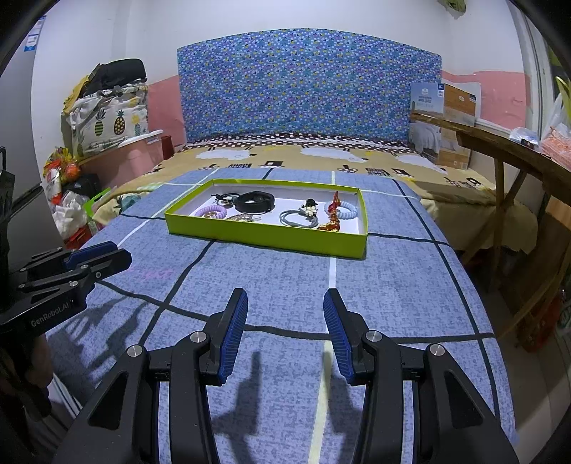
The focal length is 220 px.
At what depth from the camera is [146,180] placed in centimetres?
74.3

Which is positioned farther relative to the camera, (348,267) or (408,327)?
(348,267)

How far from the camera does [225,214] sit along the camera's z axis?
1.094 feet

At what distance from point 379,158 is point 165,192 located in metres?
0.992

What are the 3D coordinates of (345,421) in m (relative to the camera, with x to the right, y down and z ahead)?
(0.041, 0.121, 0.104)

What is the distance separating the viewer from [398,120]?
1.255 m

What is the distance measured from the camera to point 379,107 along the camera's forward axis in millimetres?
1228

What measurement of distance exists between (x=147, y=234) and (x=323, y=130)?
4.619 ft

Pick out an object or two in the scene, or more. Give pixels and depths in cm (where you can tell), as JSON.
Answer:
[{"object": "grey ring", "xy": [298, 218]}, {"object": "red-and-gold charm", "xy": [331, 218], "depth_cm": 30.2}, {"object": "lilac coil hair tie", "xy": [210, 209]}, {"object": "black watch band", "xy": [254, 202]}, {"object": "shallow lime-green box", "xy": [264, 240], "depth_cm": 26.5}]

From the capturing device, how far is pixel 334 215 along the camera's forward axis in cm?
30.4

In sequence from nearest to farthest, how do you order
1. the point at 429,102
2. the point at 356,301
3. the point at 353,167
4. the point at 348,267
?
the point at 356,301, the point at 348,267, the point at 353,167, the point at 429,102

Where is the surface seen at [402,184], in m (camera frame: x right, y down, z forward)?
(0.283, -0.132, 0.463)

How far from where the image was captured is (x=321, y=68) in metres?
1.127

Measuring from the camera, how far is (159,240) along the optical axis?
285mm

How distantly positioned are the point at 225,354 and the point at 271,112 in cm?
157.2

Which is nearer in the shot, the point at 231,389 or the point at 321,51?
the point at 231,389

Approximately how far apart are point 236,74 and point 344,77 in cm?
74.0

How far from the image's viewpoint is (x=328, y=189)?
1.197 feet
